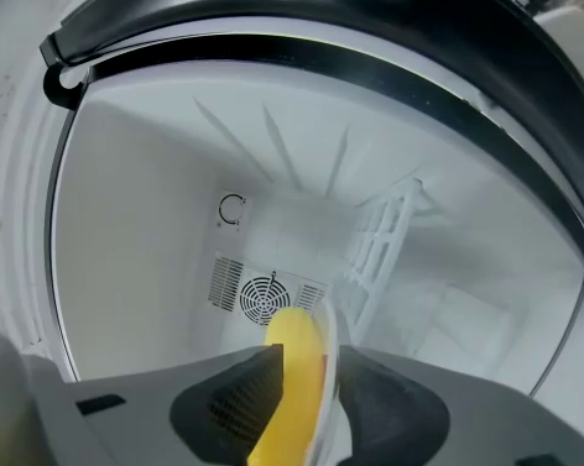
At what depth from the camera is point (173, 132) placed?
14.3 centimetres

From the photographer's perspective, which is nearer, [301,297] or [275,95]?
[275,95]

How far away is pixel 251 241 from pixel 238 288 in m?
0.078

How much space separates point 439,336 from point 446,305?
45mm

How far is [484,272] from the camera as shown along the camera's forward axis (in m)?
0.152

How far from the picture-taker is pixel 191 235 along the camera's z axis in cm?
26.2

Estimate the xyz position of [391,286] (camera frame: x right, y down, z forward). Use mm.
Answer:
(152, 80, 253)

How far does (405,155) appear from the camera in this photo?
0.077m

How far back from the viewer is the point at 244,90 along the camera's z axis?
0.072 m

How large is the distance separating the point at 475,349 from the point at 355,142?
24.1 cm

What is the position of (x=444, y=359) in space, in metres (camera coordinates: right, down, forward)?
(0.194, 0.159, 0.161)

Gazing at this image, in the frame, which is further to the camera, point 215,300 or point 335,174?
point 215,300

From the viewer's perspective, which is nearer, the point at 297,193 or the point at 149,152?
the point at 149,152

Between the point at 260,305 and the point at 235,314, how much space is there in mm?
49

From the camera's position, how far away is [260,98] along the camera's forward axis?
2.94 inches

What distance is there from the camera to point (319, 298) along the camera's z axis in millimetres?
268

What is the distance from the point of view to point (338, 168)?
126 mm

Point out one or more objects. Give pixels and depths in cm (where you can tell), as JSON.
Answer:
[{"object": "corn", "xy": [286, 410]}, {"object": "fan grille", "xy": [264, 296], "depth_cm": 27.5}]
